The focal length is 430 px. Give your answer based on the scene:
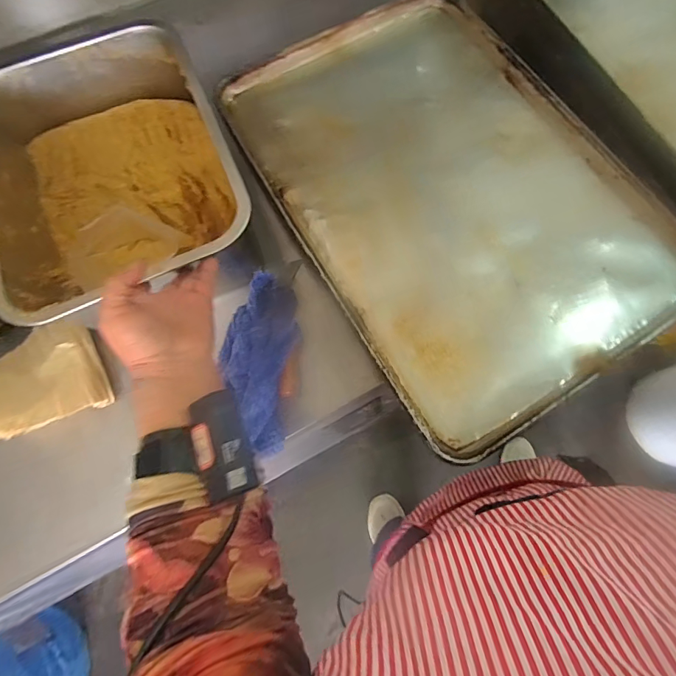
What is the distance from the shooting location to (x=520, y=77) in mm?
557

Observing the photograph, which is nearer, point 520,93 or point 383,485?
point 520,93

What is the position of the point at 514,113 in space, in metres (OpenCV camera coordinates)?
(0.255, -0.322, 0.561)

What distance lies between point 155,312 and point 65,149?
0.397 metres

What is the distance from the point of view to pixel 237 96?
0.599 m

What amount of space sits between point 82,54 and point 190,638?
0.636 metres

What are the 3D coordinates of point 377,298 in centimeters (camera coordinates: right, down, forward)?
(5.0, -5.0, 51.6)

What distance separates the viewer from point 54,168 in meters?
0.600

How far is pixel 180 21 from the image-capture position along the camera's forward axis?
70.0cm

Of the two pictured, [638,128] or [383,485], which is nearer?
[638,128]

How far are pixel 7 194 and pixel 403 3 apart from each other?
59.4 cm

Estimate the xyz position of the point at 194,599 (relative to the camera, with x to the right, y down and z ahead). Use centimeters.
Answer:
(-8.7, 16.1, 30.8)

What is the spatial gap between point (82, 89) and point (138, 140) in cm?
8.5

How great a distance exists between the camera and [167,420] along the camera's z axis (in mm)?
352

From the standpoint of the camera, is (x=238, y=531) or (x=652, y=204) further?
(x=652, y=204)

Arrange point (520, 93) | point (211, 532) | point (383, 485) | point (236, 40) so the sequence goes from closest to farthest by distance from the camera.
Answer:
point (211, 532) → point (520, 93) → point (236, 40) → point (383, 485)

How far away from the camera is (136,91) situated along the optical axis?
1.951 ft

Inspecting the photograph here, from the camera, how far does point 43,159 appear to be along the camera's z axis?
0.595 m

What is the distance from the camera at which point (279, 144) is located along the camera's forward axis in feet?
1.938

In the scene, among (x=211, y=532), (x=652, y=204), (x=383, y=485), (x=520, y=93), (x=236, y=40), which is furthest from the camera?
(x=383, y=485)

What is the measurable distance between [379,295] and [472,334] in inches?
4.74

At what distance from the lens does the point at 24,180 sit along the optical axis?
22.35 inches

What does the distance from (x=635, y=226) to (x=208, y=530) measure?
1.840 ft
